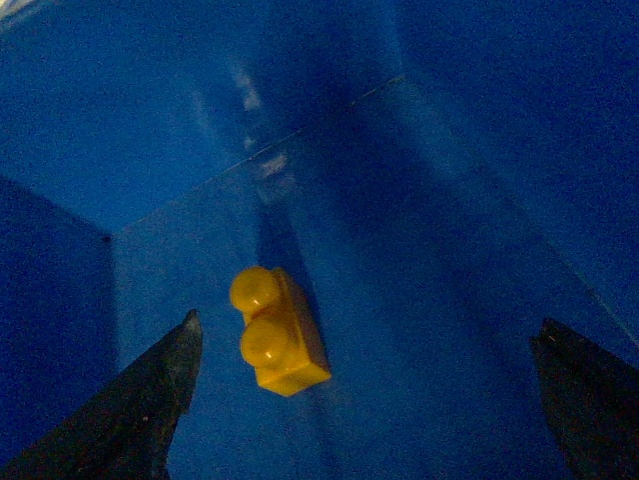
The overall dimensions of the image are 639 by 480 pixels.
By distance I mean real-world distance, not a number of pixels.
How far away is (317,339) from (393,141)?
0.170 m

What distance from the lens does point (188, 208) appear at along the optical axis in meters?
0.363

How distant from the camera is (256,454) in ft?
0.803

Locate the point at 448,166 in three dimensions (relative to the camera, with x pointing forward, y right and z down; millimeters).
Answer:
(297, 89, -62)

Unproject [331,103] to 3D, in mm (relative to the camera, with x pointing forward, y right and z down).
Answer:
(351, 4, -128)

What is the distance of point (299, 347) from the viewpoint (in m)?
0.221

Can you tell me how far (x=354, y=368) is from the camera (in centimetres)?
24.8

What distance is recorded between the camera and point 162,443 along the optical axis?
8.3 centimetres

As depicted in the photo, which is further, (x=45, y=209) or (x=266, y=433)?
(x=45, y=209)

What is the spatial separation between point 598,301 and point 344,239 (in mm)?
160

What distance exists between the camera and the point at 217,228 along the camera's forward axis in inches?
13.41

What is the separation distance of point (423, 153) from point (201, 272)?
0.653 feet

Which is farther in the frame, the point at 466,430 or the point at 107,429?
the point at 466,430

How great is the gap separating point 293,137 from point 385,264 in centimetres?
15.6

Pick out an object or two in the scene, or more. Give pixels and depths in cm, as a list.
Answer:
- blue bin (449, 301): 25.0 cm

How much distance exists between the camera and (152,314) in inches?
12.80

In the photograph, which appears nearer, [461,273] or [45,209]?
[461,273]

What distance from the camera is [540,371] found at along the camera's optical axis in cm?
10.0
